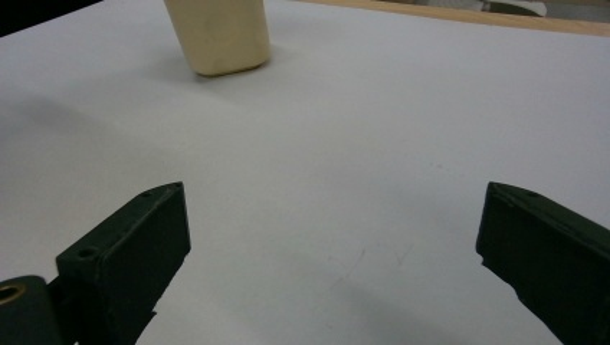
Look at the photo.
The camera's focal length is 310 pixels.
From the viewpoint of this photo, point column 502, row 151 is 19.9 centimetres away.
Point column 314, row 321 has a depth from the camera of 13.8 centimetres.
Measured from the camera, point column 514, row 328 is 12.8 centimetres away.
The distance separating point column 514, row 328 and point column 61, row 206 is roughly 26.0 centimetres.
